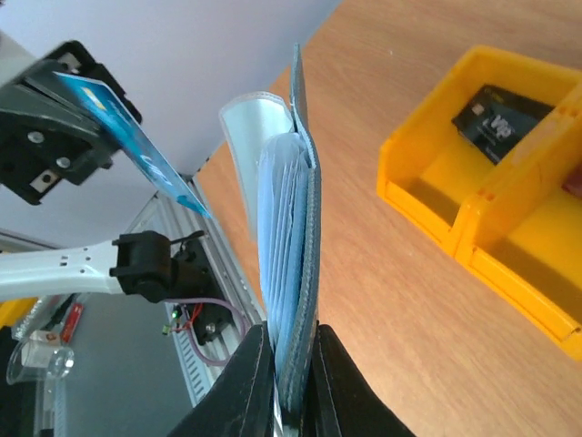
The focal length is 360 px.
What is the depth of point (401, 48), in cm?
52.1
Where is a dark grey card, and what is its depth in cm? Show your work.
Pixel: (499, 124)
Edge pixels: (472, 143), (519, 96)
Apparent span = √((519 − 472)² + (143 − 96)²) = 66 px
Real span ≈ 6.2 cm
Distance = focal length × real span / apparent span = 360 × 6.2 / 66 = 33.8 cm
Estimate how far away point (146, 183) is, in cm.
79.2
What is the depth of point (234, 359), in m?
0.071
